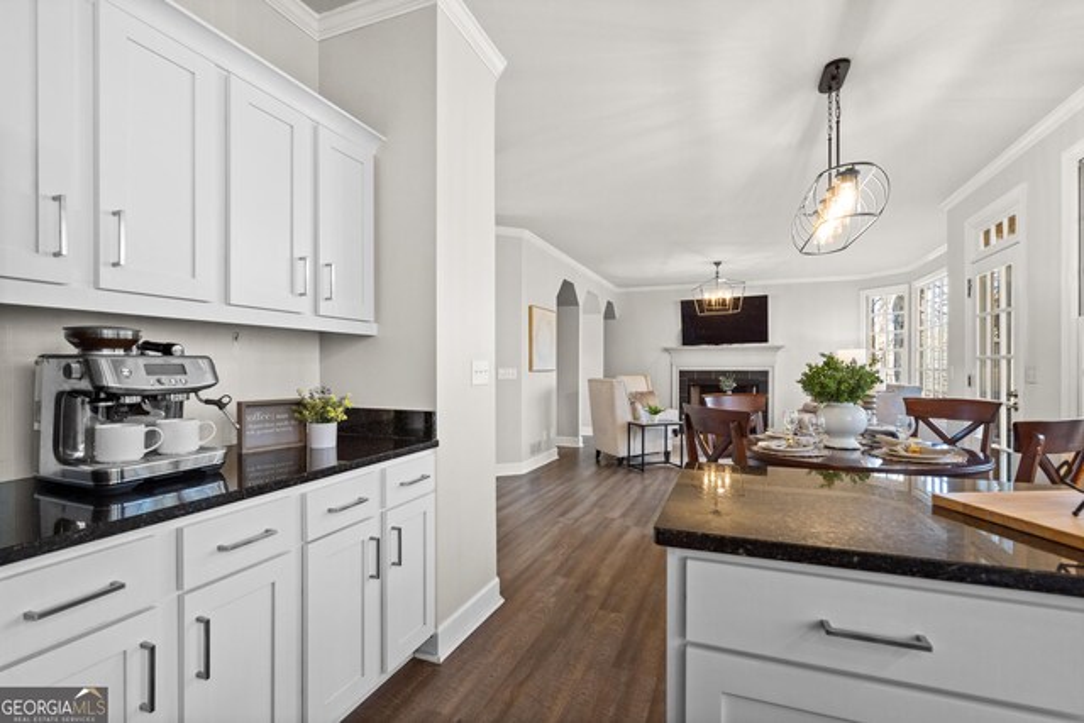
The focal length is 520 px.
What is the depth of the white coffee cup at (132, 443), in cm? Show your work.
Edges: (93, 441), (162, 441)
True size ≈ 17.3 cm
Apparent size = 162 − 93 = 69 px
Distance from the camera = focal length × true size ÷ apparent size = 520 × 17.3 ÷ 69 = 130.4 cm
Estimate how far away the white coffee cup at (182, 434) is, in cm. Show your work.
Edges: (157, 429), (217, 428)
True size ≈ 16.6 cm
Apparent size = √((217 − 157)² + (429 − 428)²) = 60 px
Distance from the camera = focal length × true size ÷ apparent size = 520 × 16.6 ÷ 60 = 143.9 cm
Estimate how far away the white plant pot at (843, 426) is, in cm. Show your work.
Edges: (819, 421), (868, 421)
True size ≈ 21.8 cm
Apparent size = 868 − 819 = 49 px
Distance from the camera = focal length × true size ÷ apparent size = 520 × 21.8 ÷ 49 = 231.3 cm
